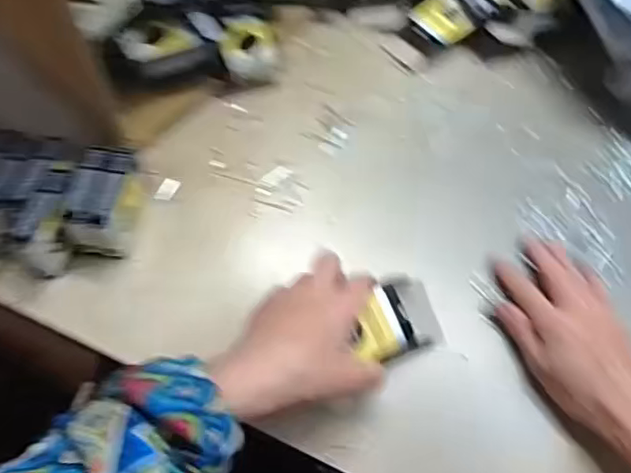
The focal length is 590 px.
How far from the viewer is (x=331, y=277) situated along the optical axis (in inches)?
16.77

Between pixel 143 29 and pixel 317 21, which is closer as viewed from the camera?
pixel 143 29

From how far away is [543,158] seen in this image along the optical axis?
0.550 m

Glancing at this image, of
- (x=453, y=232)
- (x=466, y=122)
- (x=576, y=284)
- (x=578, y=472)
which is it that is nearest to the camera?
(x=578, y=472)

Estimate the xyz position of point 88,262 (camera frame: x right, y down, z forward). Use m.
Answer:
(-0.192, 0.022, 0.501)

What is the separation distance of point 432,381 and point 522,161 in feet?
0.747

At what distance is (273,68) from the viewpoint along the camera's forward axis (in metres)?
0.584

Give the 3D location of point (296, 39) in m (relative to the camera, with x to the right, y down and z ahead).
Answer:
(-0.019, -0.207, 0.620)

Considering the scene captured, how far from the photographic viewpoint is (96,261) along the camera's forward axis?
19.79 inches

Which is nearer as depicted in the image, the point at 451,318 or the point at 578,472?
the point at 578,472

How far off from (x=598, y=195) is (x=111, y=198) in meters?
0.423

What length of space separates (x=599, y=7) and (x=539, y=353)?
31.9cm

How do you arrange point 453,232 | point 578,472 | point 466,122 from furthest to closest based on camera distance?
point 466,122
point 453,232
point 578,472

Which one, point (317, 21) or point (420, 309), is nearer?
point (420, 309)

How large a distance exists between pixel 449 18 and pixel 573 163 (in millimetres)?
200

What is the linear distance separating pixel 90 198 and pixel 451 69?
373 millimetres

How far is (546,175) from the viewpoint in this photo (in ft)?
1.771

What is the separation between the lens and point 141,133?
1.779 ft

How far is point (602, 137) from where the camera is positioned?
0.567 meters

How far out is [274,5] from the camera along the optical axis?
0.610 meters

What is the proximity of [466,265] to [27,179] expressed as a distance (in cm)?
36.9

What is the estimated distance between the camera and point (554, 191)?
532 millimetres

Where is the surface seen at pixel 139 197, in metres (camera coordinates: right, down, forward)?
(-0.148, -0.033, 0.495)
